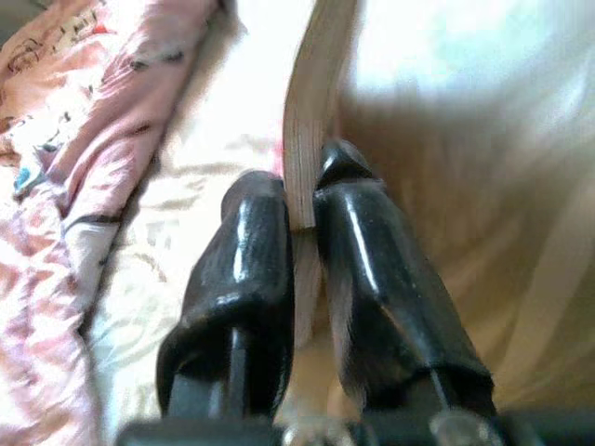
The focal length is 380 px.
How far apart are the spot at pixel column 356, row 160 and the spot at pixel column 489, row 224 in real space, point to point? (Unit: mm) It comes to 144 millimetres.
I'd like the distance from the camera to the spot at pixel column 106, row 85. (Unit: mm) The camera is 410 millimetres from the spot at pixel column 106, row 85.
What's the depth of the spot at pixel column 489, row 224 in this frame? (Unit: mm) 190 millimetres from the camera.
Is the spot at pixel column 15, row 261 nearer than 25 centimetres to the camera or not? no
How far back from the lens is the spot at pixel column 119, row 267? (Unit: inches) The spot at pixel column 119, row 267 sits about 14.1 inches away.
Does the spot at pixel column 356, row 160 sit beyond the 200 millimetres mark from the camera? no
